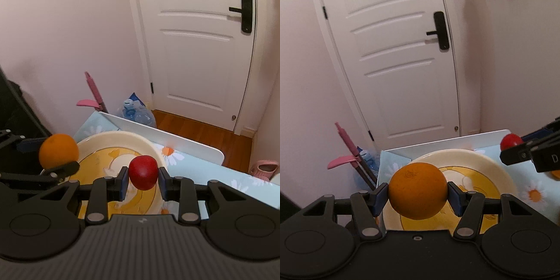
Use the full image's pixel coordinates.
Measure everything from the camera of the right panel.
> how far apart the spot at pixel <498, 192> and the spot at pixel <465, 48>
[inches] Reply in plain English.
Straight-line distance, the spot at pixel <498, 192> to the spot at pixel <465, 48>: 40.3 inches.
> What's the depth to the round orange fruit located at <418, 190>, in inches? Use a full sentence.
In this image, the depth of the round orange fruit located at <418, 190> is roughly 4.8 inches.
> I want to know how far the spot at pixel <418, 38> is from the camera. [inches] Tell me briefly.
The depth of the spot at pixel <418, 38> is 35.2 inches.
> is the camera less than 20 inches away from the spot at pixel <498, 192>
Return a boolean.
True
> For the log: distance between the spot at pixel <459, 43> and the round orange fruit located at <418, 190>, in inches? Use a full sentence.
Measured in 3D, the distance from the spot at pixel <459, 43> to the round orange fruit located at <418, 190> is 42.8 inches.
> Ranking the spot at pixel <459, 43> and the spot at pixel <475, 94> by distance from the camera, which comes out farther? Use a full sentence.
Between the spot at pixel <459, 43> and the spot at pixel <475, 94>, the greater distance from the camera belongs to the spot at pixel <475, 94>.
